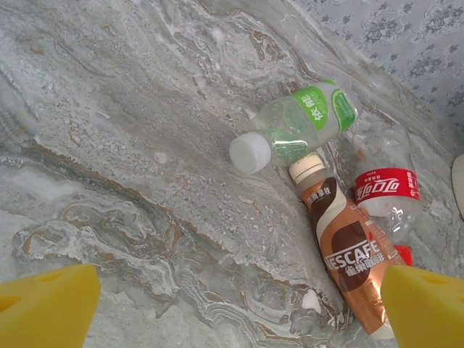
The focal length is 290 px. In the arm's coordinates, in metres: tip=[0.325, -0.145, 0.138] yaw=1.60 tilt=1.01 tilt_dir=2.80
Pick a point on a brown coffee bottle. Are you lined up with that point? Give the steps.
Brown coffee bottle: at (351, 257)
Going straight down, the gripper lands at: (147, 298)
Gap right in the image ≈ 0.150 m
Gap up in the image ≈ 0.033 m
Image right, in the arm's axes = (cos(yaw), sin(yaw)) = (cos(1.60), sin(1.60)) = (-0.029, 1.000)
Image up, in the arm's axes = (-sin(yaw), cos(yaw)) = (-1.000, -0.029)
Move = gap right × image right + gap up × image up = 0.150 × (-0.029, 1.000) + 0.033 × (-1.000, -0.029) = (-0.037, 0.149) m
New position = tip + move = (0.325, -0.145) + (-0.037, 0.149) = (0.288, 0.004) m
Distance to move = √((-0.037)² + 0.149²) = 0.154 m
Lined up (within 0.02 m)? 0.154 ≥ 0.02, so no
